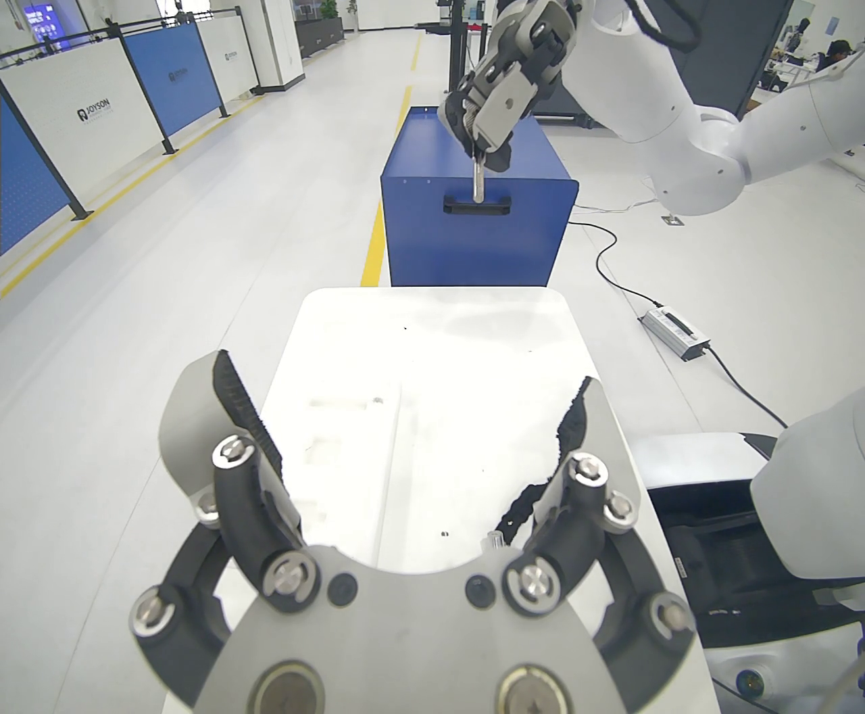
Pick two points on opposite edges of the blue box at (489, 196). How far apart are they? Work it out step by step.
Actual span ≈ 40.2 cm
Opposite edges: (382, 196), (576, 196)
Span in the image = 576 − 382 = 194 px
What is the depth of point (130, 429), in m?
1.240
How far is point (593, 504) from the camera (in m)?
0.077
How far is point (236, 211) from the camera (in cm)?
238.1
